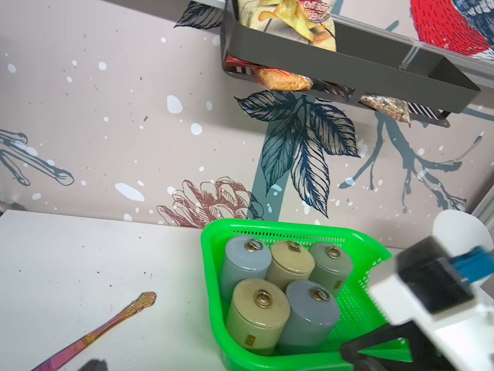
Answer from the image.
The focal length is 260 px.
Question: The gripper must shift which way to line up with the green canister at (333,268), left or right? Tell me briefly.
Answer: Relative to the gripper, the green canister at (333,268) is on the right.

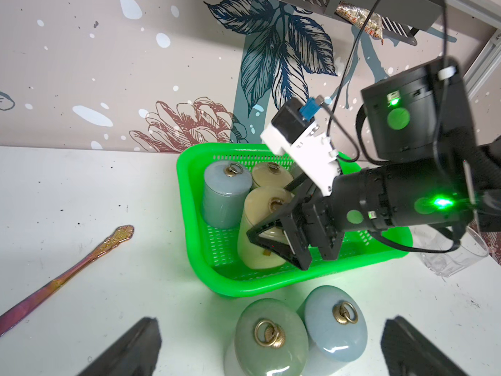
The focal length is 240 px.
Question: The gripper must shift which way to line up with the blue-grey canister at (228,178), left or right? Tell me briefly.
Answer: Relative to the gripper, the blue-grey canister at (228,178) is on the left.

